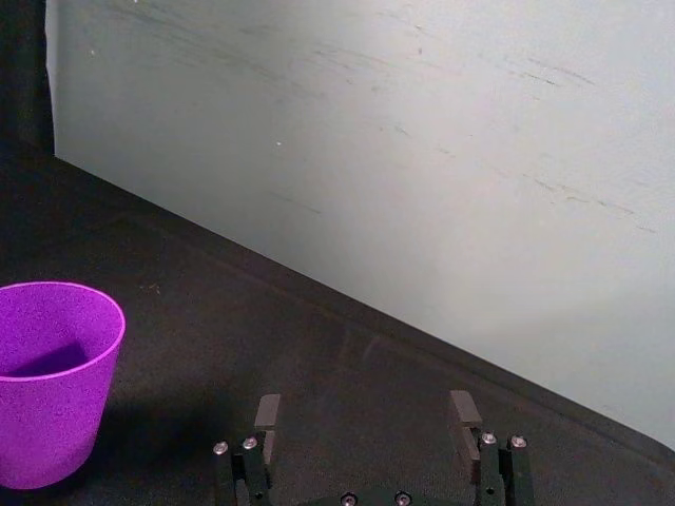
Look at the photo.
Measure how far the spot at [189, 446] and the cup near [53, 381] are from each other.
Approx. 112mm

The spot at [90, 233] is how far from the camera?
Approx. 387mm

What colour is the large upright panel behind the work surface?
The panel is light grey.

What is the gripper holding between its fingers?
Nothing

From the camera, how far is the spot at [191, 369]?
Approx. 291mm

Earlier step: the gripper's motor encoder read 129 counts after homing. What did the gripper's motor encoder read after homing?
It read 129 counts.

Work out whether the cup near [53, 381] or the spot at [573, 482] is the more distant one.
The spot at [573, 482]

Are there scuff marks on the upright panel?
Yes, there are.

